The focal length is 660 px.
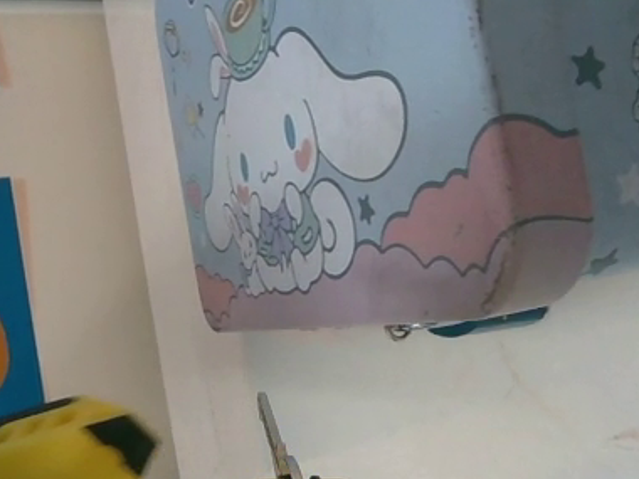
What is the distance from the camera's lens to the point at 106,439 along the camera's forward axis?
191 millimetres

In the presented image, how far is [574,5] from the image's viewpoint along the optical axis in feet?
0.339

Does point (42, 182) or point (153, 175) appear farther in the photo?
point (42, 182)

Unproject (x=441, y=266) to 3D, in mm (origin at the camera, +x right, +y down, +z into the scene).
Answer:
(20, 4, 107)

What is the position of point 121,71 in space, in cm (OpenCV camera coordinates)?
(-21.7, -18.4, 73.0)

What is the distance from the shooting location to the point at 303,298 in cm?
16.0

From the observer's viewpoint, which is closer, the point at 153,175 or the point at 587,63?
the point at 587,63

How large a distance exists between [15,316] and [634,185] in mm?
771

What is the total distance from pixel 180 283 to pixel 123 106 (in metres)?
0.257

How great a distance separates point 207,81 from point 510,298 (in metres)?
0.137

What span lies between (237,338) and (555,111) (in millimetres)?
385

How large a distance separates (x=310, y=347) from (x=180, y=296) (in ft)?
0.926

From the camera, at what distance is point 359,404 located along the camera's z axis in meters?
0.303

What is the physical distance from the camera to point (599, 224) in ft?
0.328

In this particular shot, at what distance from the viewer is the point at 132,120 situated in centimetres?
71.2

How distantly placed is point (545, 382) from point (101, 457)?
13.4 centimetres

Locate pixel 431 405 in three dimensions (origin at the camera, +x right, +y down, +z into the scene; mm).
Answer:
(42, 63, 249)

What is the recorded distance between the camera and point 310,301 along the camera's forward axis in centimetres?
15.6

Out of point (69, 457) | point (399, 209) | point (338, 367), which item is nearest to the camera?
point (399, 209)

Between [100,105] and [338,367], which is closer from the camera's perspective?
[338,367]

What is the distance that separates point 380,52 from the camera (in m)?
0.116

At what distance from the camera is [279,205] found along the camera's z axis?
0.166 m

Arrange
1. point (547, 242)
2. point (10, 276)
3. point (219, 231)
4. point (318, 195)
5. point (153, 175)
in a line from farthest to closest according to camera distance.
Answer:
point (10, 276), point (153, 175), point (219, 231), point (318, 195), point (547, 242)
